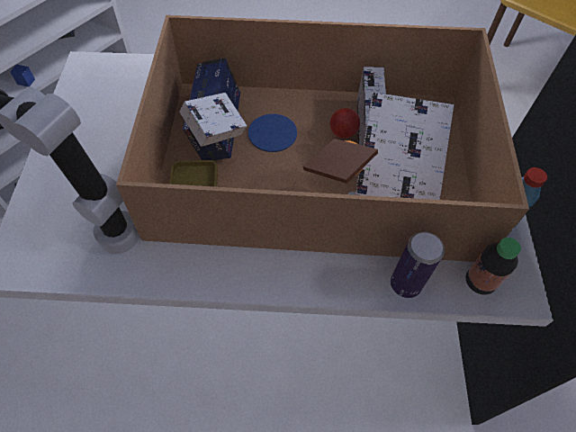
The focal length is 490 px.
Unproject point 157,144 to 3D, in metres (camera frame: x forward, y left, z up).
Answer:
(0.910, 0.242, 0.133)

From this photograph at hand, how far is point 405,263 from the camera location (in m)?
0.748

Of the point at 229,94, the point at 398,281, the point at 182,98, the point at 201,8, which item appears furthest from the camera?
the point at 201,8

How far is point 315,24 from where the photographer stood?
3.062ft

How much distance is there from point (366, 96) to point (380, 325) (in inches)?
38.30

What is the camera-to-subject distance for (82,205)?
0.736 metres

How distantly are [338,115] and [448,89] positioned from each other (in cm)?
26.7

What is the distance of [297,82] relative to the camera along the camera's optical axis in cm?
105.6

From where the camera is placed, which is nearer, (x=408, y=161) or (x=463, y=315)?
(x=463, y=315)

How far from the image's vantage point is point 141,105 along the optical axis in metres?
0.810

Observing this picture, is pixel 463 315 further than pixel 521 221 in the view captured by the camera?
No

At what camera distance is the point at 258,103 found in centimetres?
104.7

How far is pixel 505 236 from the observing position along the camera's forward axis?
0.787m

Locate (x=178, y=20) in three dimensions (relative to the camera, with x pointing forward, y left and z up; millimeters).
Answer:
(937, 209, 374)

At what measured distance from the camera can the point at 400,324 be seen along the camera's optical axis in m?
1.692

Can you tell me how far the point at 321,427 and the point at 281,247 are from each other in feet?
2.898

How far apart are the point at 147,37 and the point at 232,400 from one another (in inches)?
71.22

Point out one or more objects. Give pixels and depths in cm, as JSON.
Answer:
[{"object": "can", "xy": [417, 264], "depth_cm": 72.4}, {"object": "bottle", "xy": [493, 265], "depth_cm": 76.2}, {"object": "box", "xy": [212, 119], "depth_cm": 83.8}, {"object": "book", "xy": [405, 148], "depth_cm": 87.2}]
